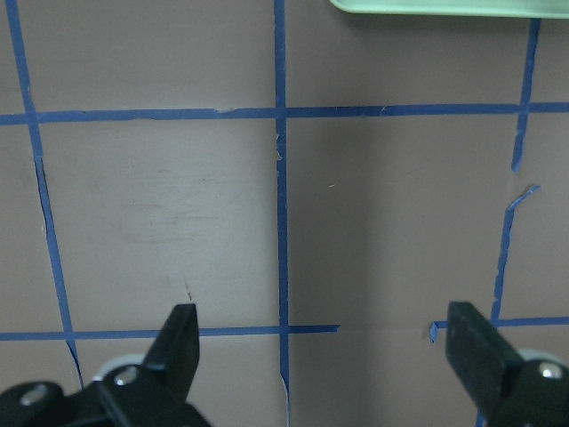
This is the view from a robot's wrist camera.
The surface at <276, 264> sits 44.5 centimetres from the camera.
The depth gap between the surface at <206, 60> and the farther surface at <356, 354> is 9.4 centimetres.
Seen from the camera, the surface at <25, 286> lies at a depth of 44.3 centimetres.
